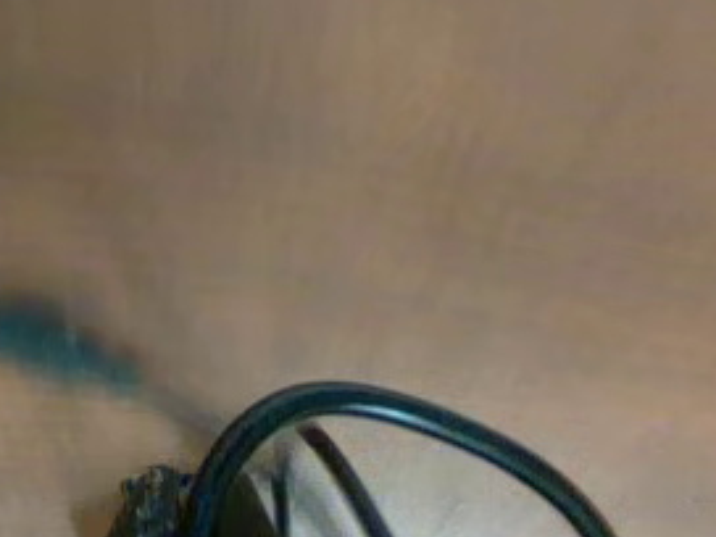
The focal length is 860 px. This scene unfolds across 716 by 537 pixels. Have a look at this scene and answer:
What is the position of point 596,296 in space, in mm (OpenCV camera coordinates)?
(77, 9, 303)

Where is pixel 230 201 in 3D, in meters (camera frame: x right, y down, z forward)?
(-0.034, -0.018, 0.224)

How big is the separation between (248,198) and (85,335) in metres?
0.058

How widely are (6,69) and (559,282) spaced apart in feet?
0.610

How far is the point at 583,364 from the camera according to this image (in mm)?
295

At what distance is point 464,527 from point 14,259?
0.150 metres

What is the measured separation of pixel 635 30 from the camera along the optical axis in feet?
1.089

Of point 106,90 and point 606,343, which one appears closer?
point 106,90

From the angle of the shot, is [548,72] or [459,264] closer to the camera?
[459,264]

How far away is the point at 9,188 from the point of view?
0.621 ft

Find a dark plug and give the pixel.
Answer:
(14, 330)

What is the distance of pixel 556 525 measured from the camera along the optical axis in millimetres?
282

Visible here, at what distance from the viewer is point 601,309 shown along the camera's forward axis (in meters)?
0.303

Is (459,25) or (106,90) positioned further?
(459,25)

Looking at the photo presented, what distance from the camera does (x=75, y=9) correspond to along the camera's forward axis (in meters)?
0.203

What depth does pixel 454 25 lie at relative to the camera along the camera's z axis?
278 mm

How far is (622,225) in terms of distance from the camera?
31.4 cm

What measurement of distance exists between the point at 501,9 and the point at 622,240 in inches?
3.55
